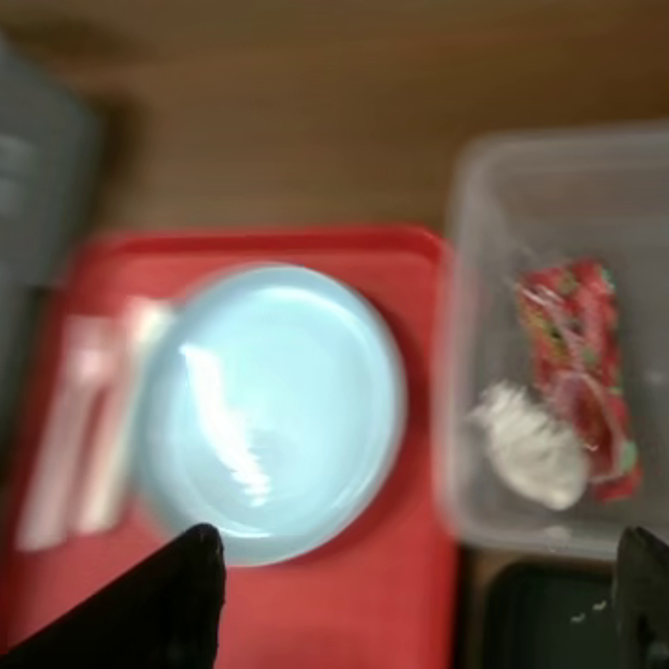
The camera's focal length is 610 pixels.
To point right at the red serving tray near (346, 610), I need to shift 4 centimeters left and 21 centimeters down.
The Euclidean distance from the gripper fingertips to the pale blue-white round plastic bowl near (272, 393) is 31 centimeters.
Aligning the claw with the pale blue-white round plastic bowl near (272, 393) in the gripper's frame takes 10 centimeters left and 12 centimeters down.
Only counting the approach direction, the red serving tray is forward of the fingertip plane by 17 centimeters.
